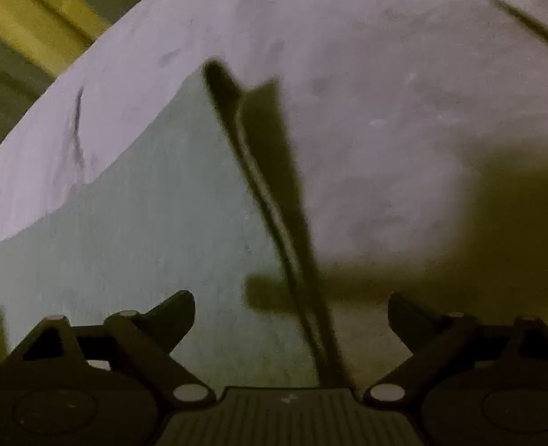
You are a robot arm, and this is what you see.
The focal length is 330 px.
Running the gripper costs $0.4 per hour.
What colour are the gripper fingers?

Black.

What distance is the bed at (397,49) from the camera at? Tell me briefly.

It's roughly 17.4 cm from the lens.

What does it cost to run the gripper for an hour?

$0.4

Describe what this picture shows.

A piece of grey-green cloth lies on a pinkish fabric surface, with two dark gripper fingers along the bottom edge.

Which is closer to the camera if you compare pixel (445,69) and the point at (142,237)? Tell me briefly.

Pixel (445,69) is in front.

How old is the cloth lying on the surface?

Can't tell from the photo.

